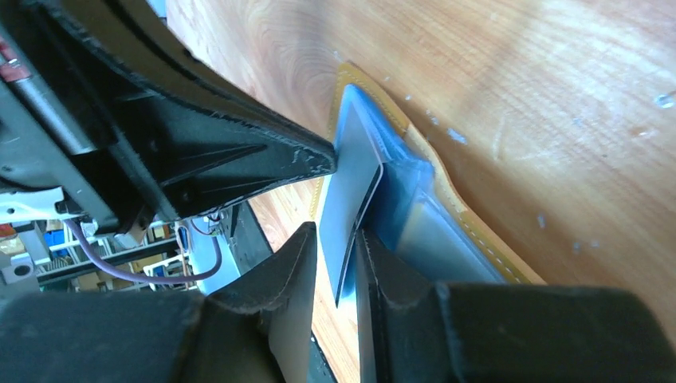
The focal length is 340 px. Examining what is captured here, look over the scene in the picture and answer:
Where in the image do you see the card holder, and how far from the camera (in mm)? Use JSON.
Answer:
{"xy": [446, 231], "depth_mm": 119}

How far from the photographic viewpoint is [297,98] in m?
0.210

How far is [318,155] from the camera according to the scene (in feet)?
0.528

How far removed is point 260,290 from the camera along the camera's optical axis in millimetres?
76

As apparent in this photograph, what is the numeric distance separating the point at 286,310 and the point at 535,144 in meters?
0.080

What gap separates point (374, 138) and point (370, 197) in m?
0.024

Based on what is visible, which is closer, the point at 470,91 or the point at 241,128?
the point at 470,91

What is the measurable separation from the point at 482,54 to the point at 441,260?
69mm

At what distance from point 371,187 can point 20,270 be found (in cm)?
91.7

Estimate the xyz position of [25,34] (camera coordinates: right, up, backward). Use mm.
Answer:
(-92, 46, -101)

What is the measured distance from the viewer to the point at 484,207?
11.4 cm

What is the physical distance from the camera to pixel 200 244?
0.662 m

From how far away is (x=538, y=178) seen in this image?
9.6 centimetres

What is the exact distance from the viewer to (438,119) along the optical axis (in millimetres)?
123

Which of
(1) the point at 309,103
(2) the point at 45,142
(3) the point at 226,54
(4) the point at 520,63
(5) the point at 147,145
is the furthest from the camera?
(3) the point at 226,54

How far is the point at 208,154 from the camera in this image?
0.503 ft

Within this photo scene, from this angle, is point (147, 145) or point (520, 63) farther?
point (147, 145)

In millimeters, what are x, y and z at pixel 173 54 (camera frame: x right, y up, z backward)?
(-66, 55, -138)
